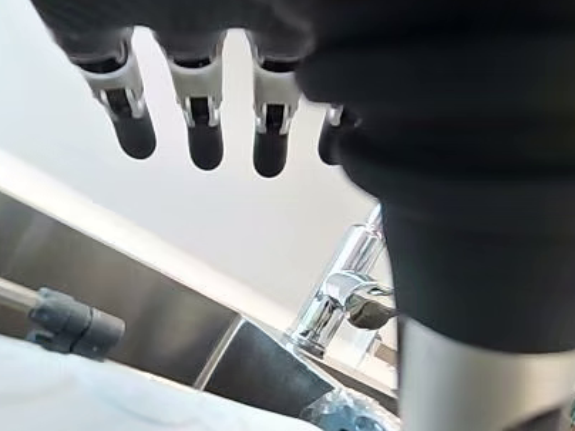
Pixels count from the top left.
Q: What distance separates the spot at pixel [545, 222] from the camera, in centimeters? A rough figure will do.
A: Roughly 5 cm
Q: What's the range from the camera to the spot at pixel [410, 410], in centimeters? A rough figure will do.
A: Roughly 7 cm
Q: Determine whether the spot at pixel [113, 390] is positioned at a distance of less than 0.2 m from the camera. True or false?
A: True
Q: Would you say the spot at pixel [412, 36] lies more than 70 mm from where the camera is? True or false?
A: False
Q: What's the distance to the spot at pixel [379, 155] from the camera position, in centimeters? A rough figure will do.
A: Roughly 6 cm
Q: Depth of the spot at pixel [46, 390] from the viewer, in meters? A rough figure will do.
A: Roughly 0.09 m
